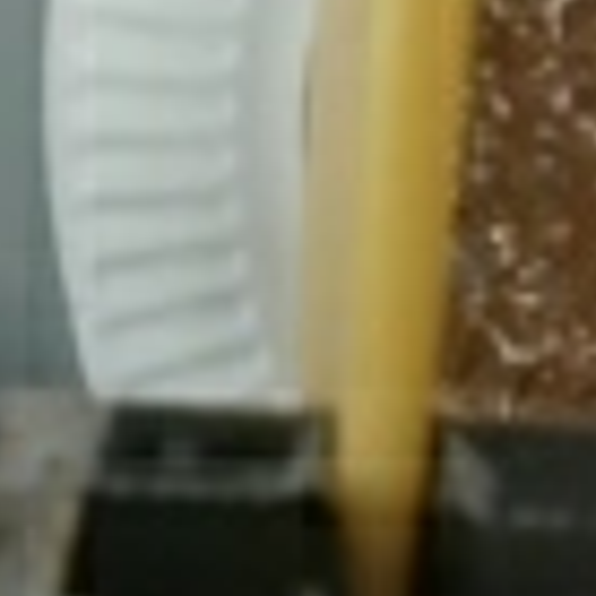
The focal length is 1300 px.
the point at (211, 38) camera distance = 186 millimeters
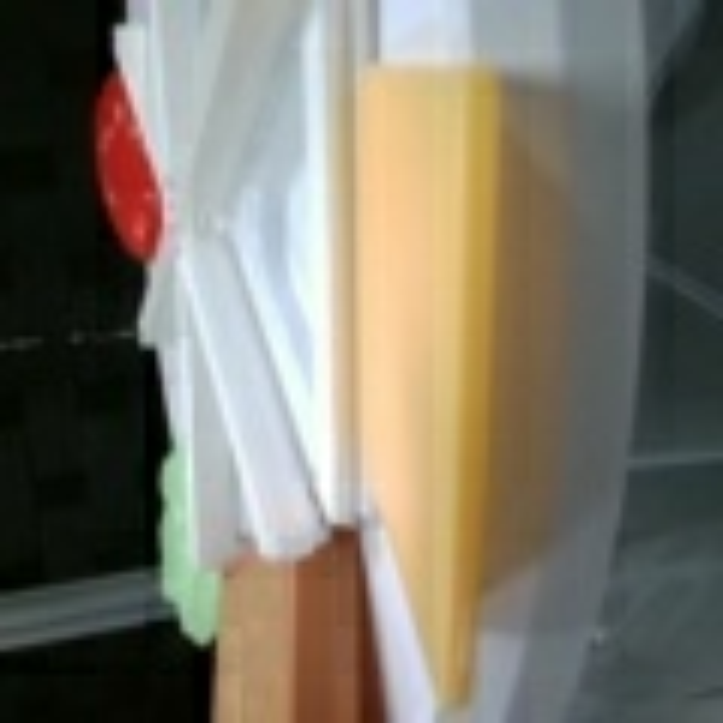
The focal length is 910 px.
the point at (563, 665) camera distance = 108 millimeters
